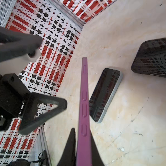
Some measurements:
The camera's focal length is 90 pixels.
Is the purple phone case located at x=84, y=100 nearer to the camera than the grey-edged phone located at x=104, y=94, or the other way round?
The nearer one is the purple phone case.
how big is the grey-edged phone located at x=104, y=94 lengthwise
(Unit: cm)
Approximately 14.7 centimetres.
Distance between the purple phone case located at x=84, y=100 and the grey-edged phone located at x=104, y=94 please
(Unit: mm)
They're about 198 millimetres apart.
